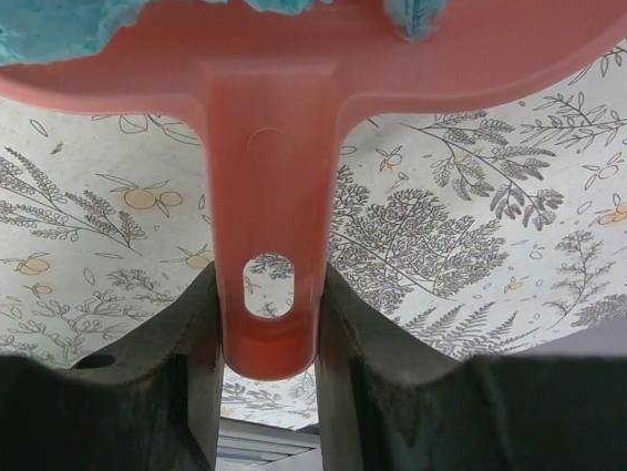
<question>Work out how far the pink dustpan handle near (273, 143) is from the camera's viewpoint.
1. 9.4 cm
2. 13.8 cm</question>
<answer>1.</answer>
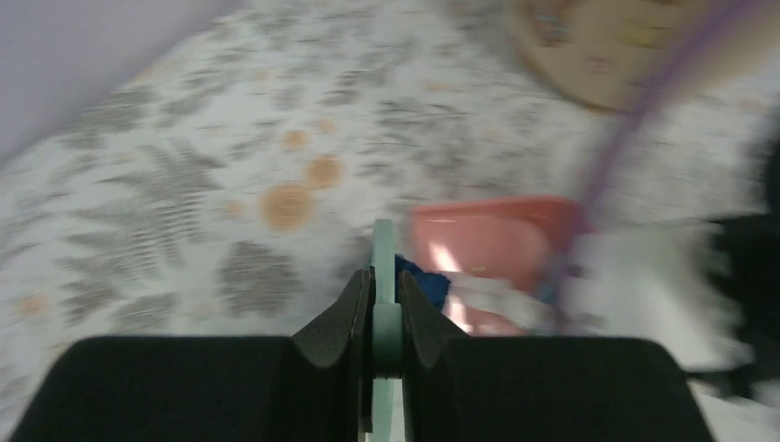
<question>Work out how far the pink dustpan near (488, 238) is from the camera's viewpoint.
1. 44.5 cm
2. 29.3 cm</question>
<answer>2.</answer>
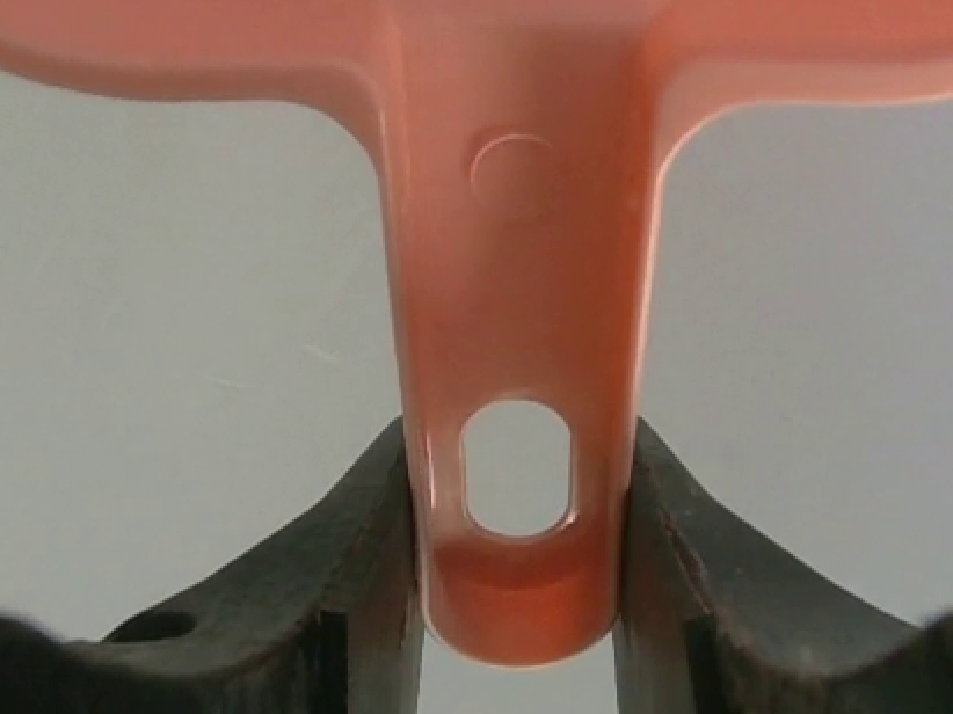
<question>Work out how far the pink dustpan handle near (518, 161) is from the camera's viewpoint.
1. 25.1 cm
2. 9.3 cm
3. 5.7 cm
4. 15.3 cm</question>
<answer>2.</answer>
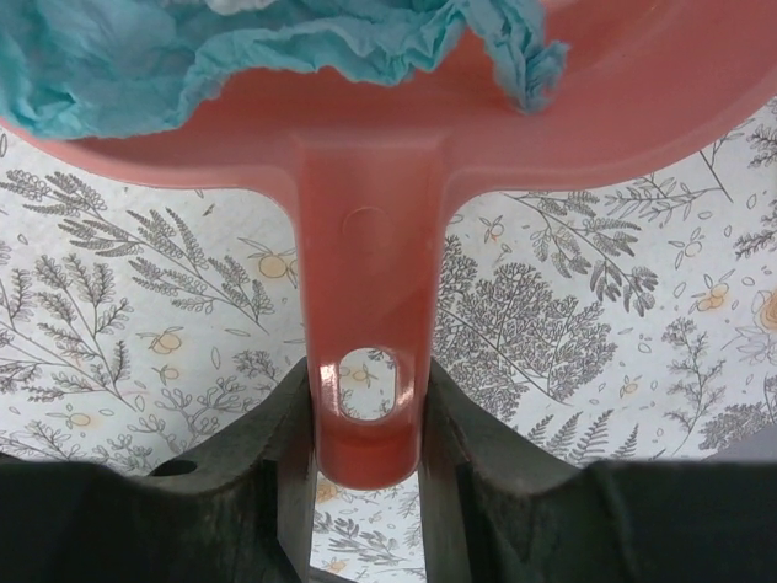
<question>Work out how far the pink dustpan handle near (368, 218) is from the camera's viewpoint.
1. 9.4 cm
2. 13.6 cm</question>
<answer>1.</answer>
